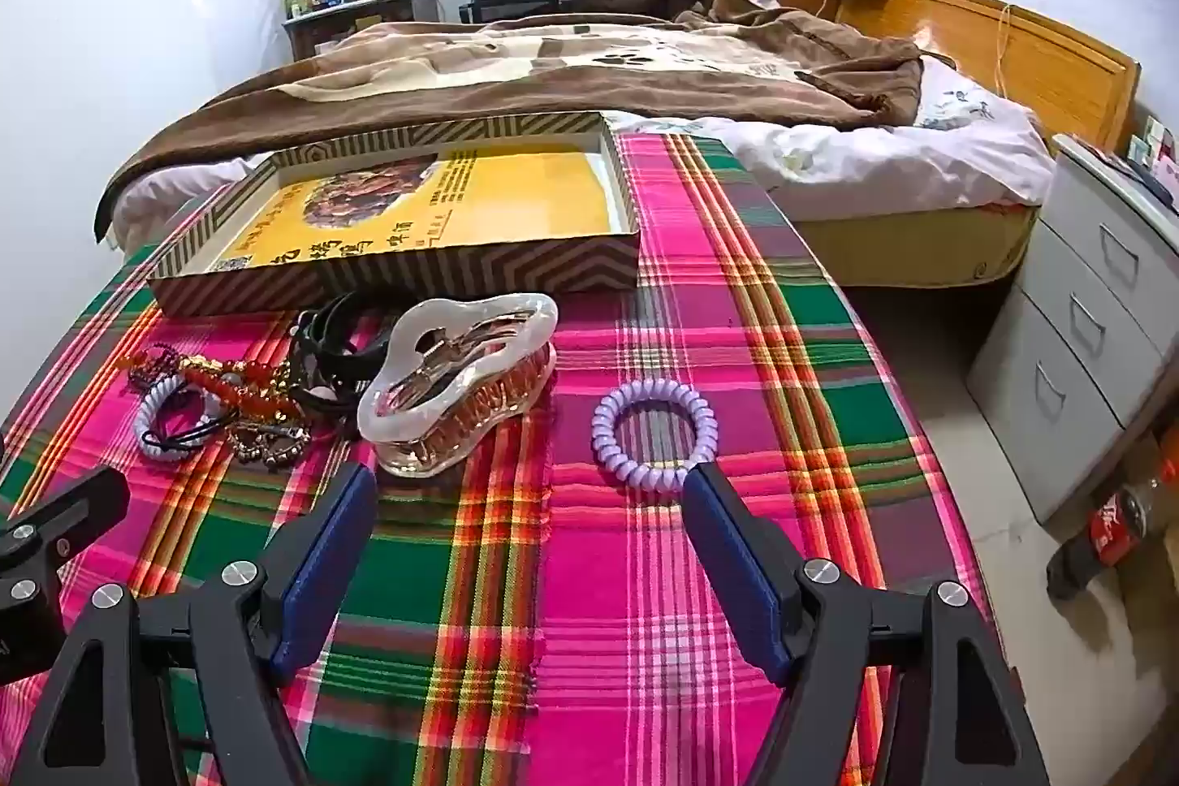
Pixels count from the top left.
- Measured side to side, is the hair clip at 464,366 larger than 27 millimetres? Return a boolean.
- true
